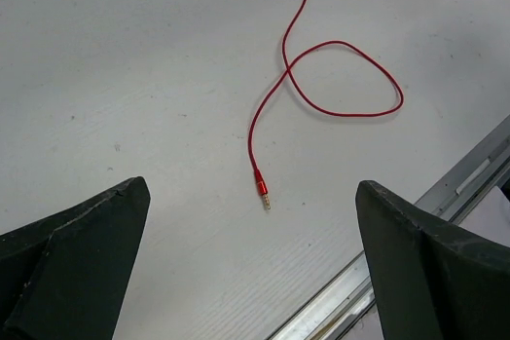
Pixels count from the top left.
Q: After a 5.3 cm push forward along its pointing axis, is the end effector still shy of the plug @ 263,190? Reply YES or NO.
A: YES
